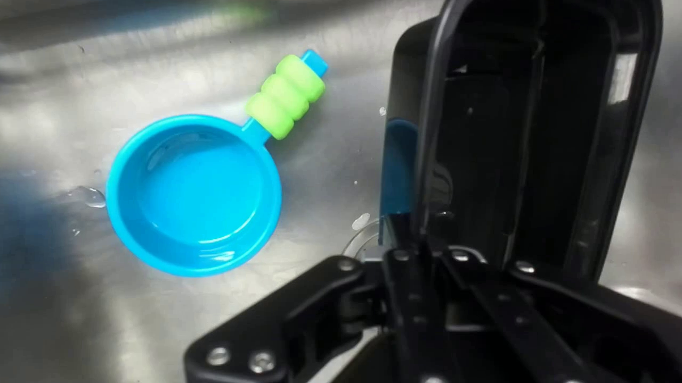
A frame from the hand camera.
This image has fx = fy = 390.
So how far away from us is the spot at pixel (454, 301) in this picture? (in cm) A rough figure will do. 12
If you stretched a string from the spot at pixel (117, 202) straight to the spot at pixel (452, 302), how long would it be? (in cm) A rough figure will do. 24
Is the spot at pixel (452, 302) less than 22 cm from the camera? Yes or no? Yes.
